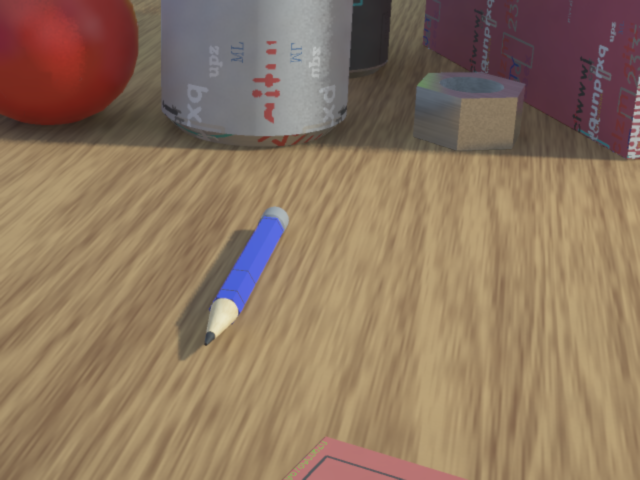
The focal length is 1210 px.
Work out which of the nut at (468, 111) and the pencil at (246, 272) is closer to the camera.
(A) the nut
(B) the pencil
B

Which of point (414, 66) and point (319, 430) is at the front, depth-wise?
(A) point (319, 430)
(B) point (414, 66)
A

Where along the depth axis is point (219, 95), counting from the camera?
(A) 708 mm
(B) 436 mm
B

Guess how far point (112, 141) is from the lens.
(A) 880 mm
(B) 446 mm
(C) 226 mm
B

the depth at point (238, 444)?
(A) 254 mm
(B) 148 mm
A

What's the camera depth reading for point (505, 61)?
(A) 819 mm
(B) 352 mm
(C) 537 mm
(D) 1250 mm
C

I'd like the distance from the camera to point (126, 82).
(A) 457 mm
(B) 806 mm
A

Find the real distance, not the image one, between the pencil at (246, 272) and the nut at (468, 111).
(A) 90 mm
(B) 29 mm
(C) 51 mm
(D) 159 mm
D

